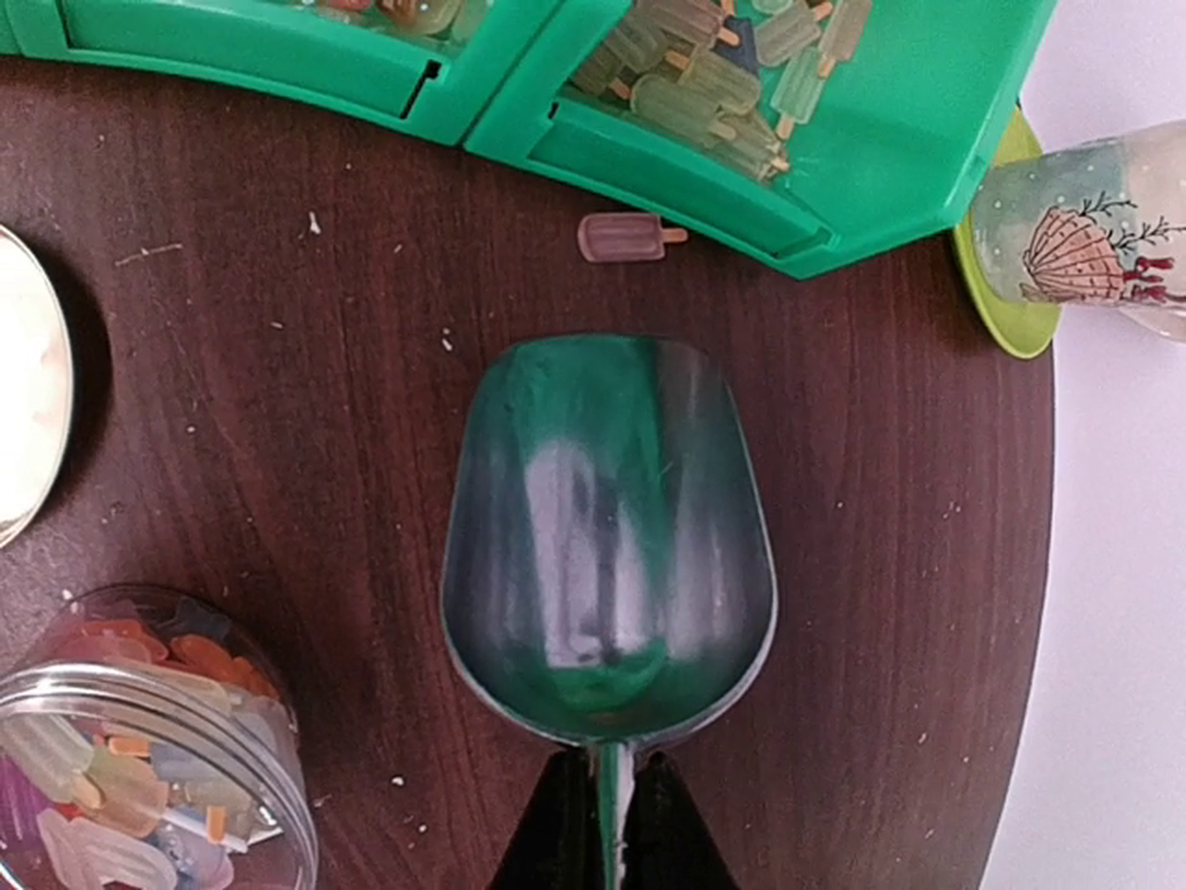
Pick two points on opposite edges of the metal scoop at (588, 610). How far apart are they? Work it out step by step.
Actual span ≈ 5.6 cm
Endpoints: (443, 610), (775, 610)
Apparent span = 775 − 443 = 332 px
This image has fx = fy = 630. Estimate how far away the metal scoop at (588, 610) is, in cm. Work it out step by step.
Depth = focal length × actual span ÷ apparent span = 630 × 5.6 ÷ 332 = 10.6 cm
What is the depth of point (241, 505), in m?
0.140
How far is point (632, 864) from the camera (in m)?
0.066
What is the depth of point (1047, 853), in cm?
38.5
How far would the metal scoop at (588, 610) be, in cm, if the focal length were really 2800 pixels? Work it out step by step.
Depth = focal length × actual span ÷ apparent span = 2800 × 5.6 ÷ 332 = 47.2 cm
